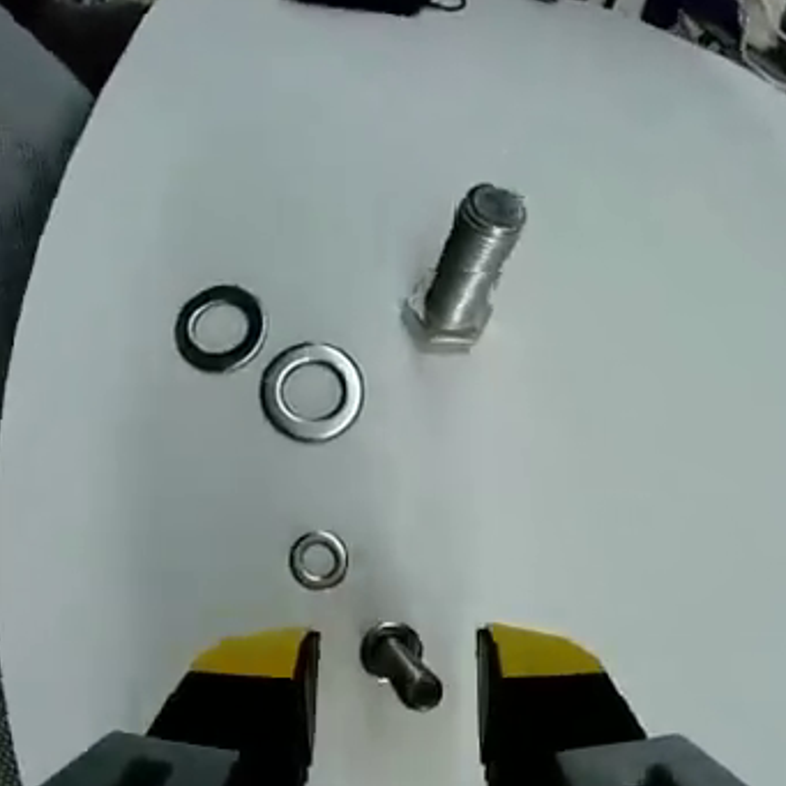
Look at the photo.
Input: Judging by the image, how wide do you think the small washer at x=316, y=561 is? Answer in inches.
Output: Best guess: 0.8 inches.
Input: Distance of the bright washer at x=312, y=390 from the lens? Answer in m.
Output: Roughly 0.176 metres.
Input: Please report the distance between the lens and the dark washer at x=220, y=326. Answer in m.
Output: I'd estimate 0.180 metres.
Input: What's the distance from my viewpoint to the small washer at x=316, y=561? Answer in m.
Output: The small washer at x=316, y=561 sits about 0.159 metres away.
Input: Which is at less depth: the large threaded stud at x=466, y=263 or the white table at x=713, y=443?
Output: The large threaded stud is the nearer one.
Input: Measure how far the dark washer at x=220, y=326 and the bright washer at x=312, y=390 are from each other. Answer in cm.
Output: It comes to 4.6 centimetres.
